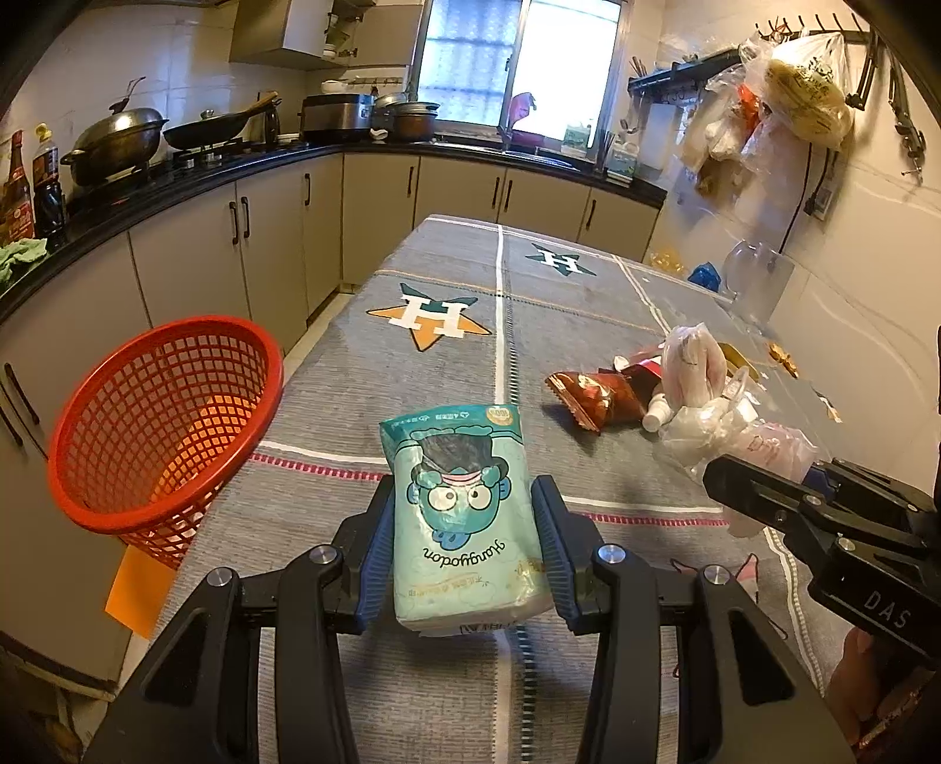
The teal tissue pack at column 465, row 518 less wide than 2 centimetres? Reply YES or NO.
NO
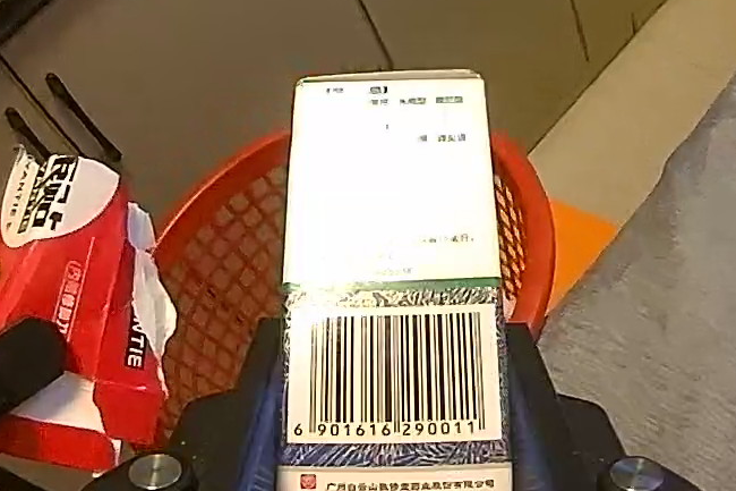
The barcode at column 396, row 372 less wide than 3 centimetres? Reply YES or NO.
YES
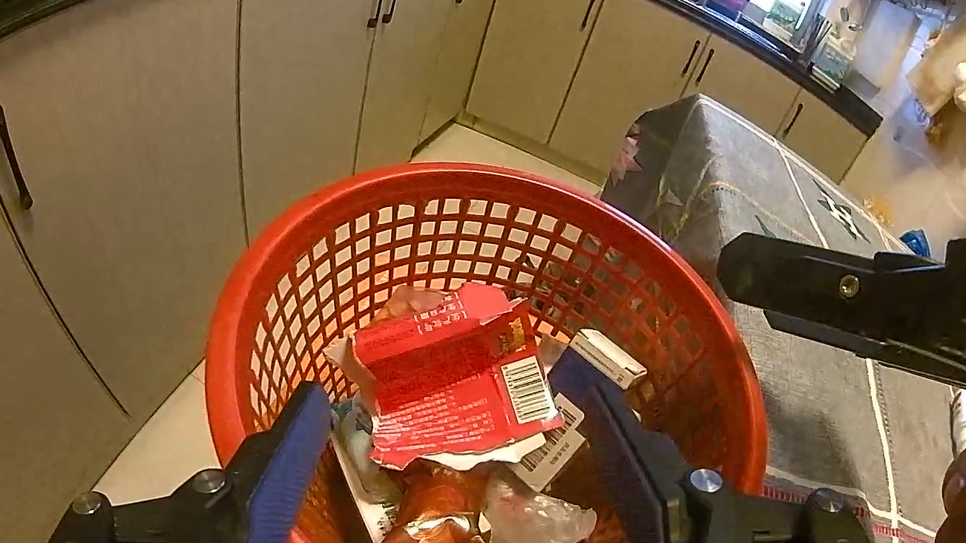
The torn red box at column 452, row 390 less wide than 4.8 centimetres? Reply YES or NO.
NO
